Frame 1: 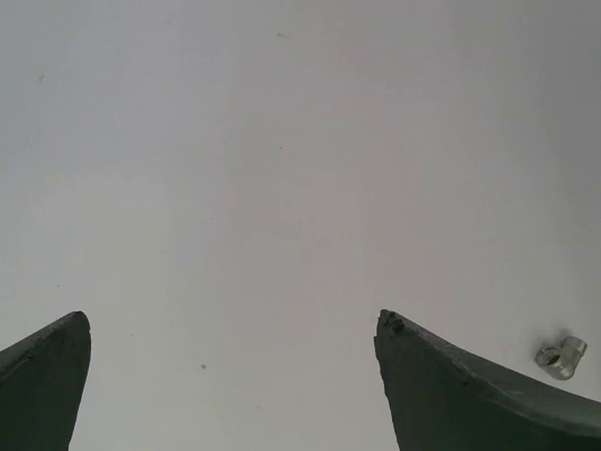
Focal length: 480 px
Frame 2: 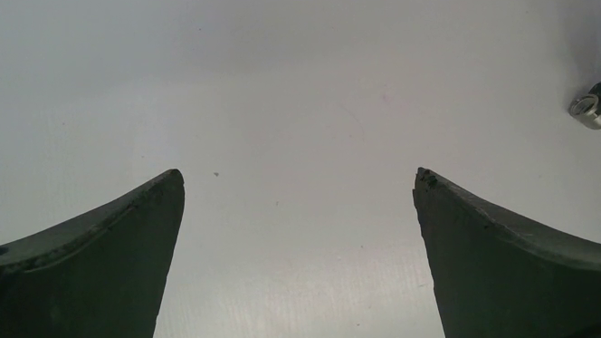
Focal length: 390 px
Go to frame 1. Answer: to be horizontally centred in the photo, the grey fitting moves left.
